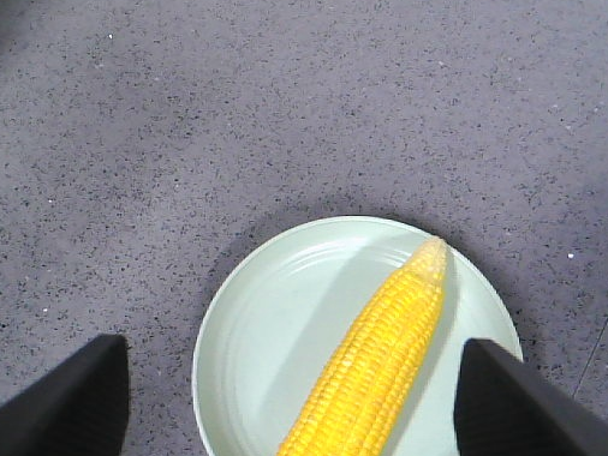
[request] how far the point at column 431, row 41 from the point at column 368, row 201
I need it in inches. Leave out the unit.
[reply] 6.0
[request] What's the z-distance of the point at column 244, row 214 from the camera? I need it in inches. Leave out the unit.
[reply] 17.1
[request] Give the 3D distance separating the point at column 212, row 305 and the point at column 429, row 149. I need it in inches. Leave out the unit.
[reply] 7.8
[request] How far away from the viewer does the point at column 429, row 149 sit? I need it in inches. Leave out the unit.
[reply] 17.4
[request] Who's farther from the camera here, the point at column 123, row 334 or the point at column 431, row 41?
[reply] point at column 431, row 41
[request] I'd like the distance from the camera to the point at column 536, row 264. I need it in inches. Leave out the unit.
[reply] 15.7
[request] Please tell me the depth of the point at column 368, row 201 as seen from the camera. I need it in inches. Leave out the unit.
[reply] 16.9
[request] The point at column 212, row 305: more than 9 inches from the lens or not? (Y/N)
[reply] Y
